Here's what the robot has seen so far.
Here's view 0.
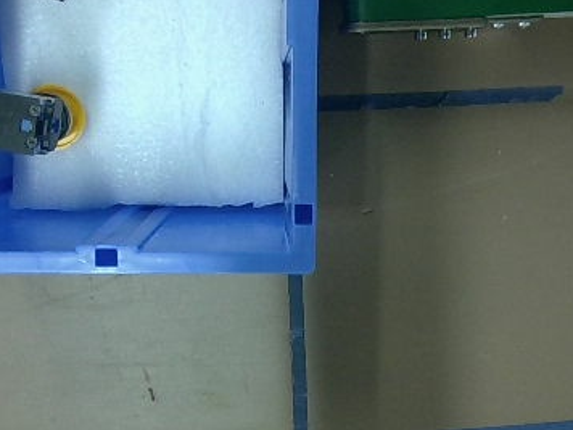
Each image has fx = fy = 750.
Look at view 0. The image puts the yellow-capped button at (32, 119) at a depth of 15.2 inches.
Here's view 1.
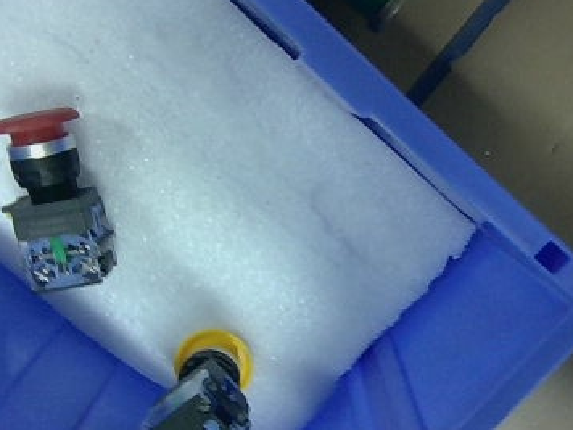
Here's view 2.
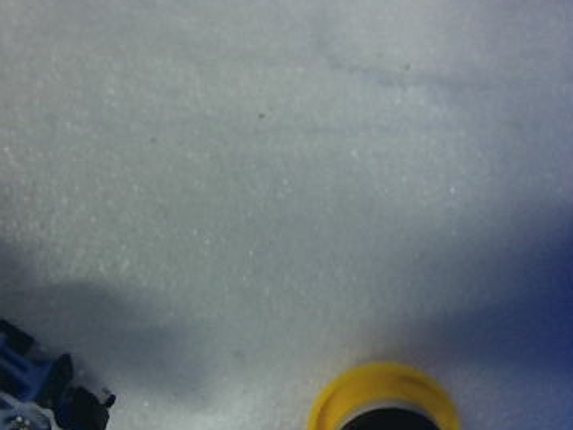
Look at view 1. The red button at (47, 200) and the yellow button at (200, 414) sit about 4.6 inches from each other.
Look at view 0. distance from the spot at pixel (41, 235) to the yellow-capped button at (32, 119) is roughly 2.4 inches
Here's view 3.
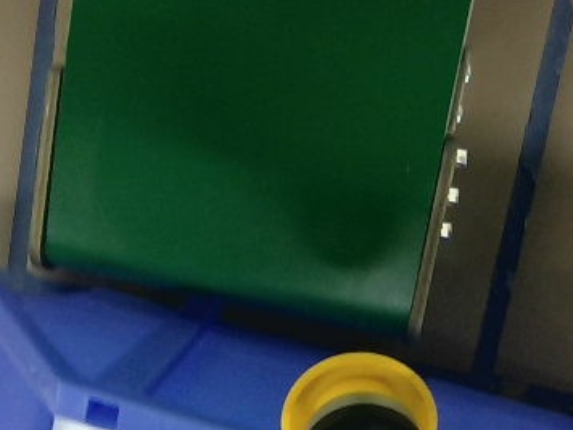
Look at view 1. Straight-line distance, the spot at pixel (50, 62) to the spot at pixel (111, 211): 3.0 inches.
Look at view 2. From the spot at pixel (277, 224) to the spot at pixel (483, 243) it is 2.1 inches.
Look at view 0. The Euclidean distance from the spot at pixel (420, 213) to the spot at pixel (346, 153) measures 2.6 inches.
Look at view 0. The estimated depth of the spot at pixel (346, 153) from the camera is 19.7 inches.
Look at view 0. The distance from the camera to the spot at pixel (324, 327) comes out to 20.4 inches.
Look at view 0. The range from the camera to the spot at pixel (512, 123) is 19.8 inches.
